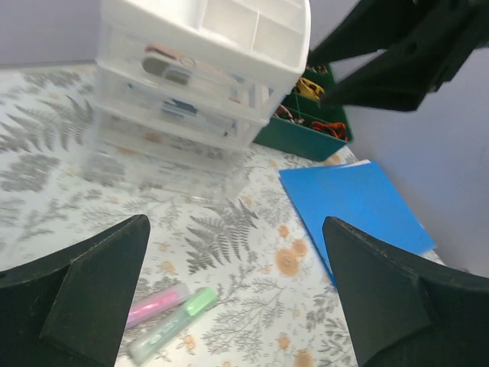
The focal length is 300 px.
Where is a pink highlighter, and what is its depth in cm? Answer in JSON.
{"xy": [170, 297], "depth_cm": 36.9}
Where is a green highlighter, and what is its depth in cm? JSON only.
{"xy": [202, 301], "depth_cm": 38.4}
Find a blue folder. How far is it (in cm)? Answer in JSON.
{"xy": [357, 194], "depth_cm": 64.4}
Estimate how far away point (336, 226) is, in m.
0.133
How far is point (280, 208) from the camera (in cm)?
54.3
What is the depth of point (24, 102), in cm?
43.8
